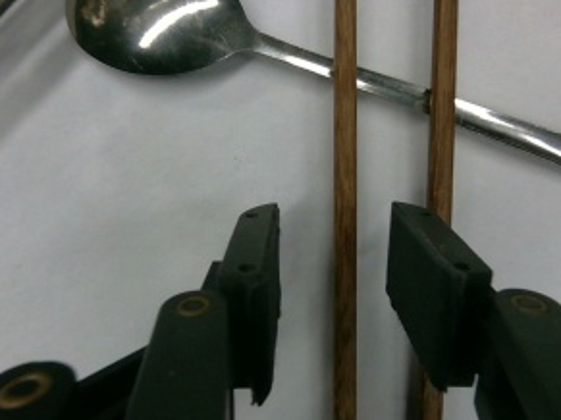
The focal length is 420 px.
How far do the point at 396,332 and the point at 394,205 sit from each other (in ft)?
0.153

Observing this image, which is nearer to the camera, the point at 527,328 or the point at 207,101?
the point at 527,328

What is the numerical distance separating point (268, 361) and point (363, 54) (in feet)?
0.295

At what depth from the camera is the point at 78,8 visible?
11.9 cm

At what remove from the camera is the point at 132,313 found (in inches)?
4.90

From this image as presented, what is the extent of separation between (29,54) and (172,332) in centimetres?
10.1

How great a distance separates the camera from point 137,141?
0.400 feet

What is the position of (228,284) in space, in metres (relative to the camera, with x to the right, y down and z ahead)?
(-0.009, 0.013, 0.072)

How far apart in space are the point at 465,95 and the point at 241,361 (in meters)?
0.099

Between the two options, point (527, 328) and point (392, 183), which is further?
point (392, 183)

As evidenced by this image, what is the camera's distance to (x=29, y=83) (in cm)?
12.1

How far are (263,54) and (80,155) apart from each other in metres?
0.060

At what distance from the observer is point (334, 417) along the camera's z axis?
126 mm

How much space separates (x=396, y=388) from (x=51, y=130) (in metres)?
0.127

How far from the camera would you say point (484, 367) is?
69 mm

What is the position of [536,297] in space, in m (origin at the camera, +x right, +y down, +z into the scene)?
(0.044, 0.015, 0.069)

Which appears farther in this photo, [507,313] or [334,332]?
[334,332]

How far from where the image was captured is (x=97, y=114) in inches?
4.78

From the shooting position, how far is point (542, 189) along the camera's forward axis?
122 millimetres

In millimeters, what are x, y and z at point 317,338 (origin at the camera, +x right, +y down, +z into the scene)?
(11, 38, 125)

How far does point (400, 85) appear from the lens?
11.8 centimetres
